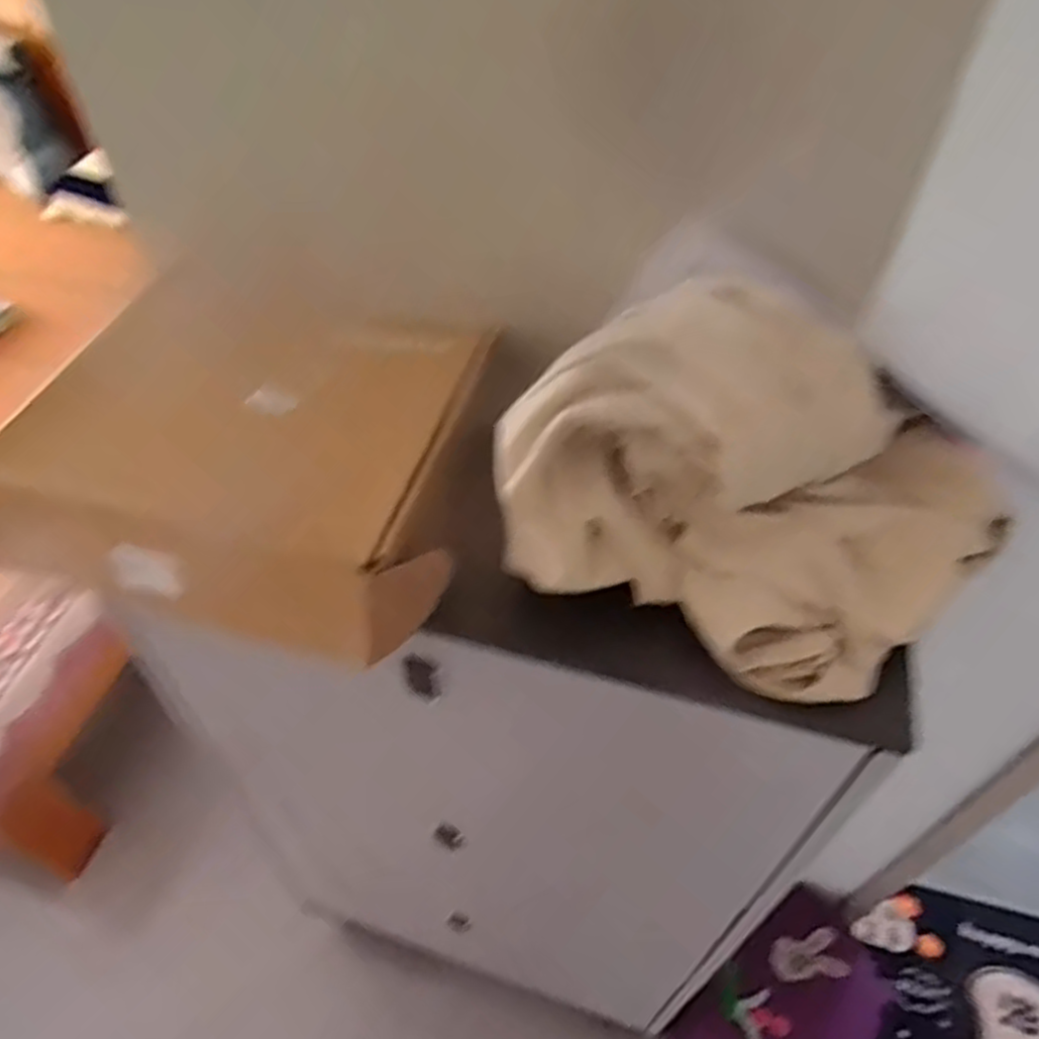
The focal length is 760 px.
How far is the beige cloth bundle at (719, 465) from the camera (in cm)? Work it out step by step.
Opposite edges: (576, 341), (911, 644)
Real size ≈ 27.8 cm
Size in the image = √((911 − 576)² + (644 − 341)²) = 452 px
Depth = focal length × real size ÷ size in the image = 760 × 27.8 ÷ 452 = 46.7 cm
